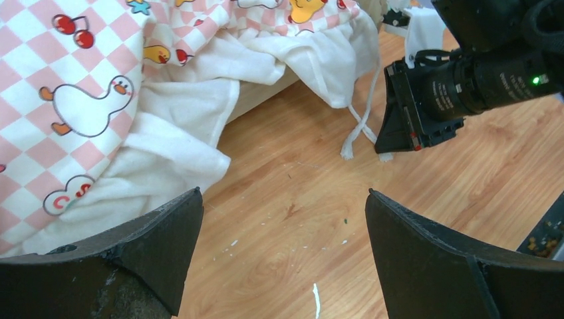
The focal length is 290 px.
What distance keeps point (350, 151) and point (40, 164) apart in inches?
12.60

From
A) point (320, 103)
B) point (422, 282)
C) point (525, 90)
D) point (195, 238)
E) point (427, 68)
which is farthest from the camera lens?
point (320, 103)

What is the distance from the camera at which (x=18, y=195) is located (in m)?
0.18

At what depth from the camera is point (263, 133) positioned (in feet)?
1.30

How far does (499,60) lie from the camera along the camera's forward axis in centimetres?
22.7

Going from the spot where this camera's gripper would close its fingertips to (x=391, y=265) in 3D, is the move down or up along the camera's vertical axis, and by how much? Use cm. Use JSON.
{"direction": "down", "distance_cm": 2.3}

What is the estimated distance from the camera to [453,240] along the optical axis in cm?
8.6

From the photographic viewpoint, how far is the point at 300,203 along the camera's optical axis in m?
0.35

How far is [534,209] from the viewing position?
38.0cm

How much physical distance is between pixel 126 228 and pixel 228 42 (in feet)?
0.73

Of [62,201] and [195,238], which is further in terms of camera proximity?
[62,201]

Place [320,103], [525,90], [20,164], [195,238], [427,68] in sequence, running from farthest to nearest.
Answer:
[320,103]
[427,68]
[525,90]
[20,164]
[195,238]

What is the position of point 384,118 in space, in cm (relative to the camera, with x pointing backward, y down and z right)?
(-35.5, -5.4, 12.1)

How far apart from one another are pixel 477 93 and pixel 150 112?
0.919ft

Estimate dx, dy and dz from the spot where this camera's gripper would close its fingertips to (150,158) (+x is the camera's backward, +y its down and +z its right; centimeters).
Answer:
(-7.4, -2.0, -10.5)

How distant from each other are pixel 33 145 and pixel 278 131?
0.872 ft

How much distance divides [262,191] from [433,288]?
28.1 centimetres

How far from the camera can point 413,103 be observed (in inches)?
11.55

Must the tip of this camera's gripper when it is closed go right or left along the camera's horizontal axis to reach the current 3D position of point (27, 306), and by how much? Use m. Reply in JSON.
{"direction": "left", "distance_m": 0.045}

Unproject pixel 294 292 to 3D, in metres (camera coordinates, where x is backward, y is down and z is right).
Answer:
(-0.300, 0.137, 0.007)

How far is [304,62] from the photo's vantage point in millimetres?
284

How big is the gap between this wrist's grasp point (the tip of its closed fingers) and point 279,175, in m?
0.22

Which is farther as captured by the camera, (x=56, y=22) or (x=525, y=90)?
(x=525, y=90)

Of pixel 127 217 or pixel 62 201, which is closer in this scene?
pixel 62 201

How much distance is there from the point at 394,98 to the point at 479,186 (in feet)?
0.61

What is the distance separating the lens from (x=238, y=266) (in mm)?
307

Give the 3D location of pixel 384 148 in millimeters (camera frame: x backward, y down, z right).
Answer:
(-380, -18, 128)
